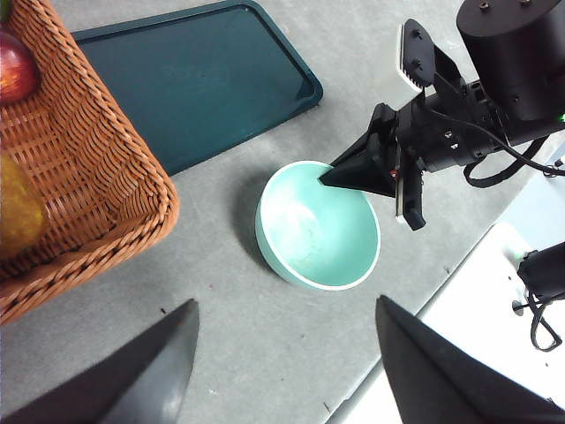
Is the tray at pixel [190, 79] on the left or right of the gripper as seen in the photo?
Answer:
Left.
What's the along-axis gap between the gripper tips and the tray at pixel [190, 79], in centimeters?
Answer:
Approx. 33.1 centimeters.
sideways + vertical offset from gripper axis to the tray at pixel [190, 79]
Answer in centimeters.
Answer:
Left 10.3 centimeters, up 5.4 centimeters.
